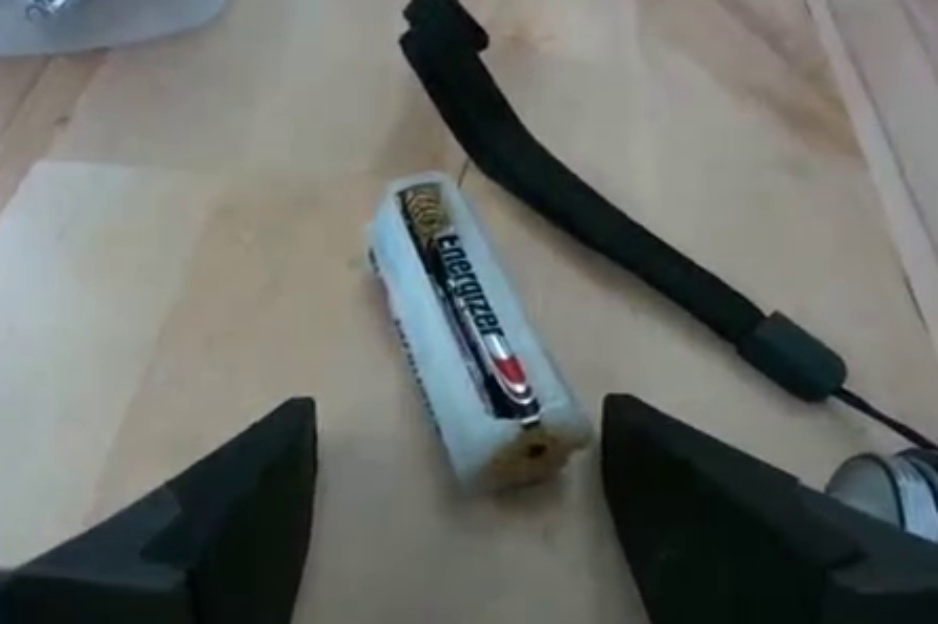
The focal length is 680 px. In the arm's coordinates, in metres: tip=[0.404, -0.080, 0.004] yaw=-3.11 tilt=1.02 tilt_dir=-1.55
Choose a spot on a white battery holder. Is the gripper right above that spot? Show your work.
White battery holder: at (474, 335)
Where the gripper would land: (460, 428)
Error right in the image ≈ 0.001 m
Error up in the image ≈ 0.010 m
Image right, in the arm's axes = (cos(yaw), sin(yaw)) = (cos(-3.11), sin(-3.11)) = (-1.000, -0.032)
Image up, in the arm's axes = (-sin(yaw), cos(yaw)) = (0.032, -1.000)
Move = error right · image right + error up · image up = 0.001 · (-1.000, -0.032) + 0.010 · (0.032, -1.000) = (-0.001, -0.010) m
Target = tip + move = (0.404, -0.080) + (-0.001, -0.010) = (0.403, -0.090) m
Length of the move = √((-0.001)² + (-0.010)²) = 0.010 m
Lined up (within 0.02 m)? 0.010 < 0.02, so yes
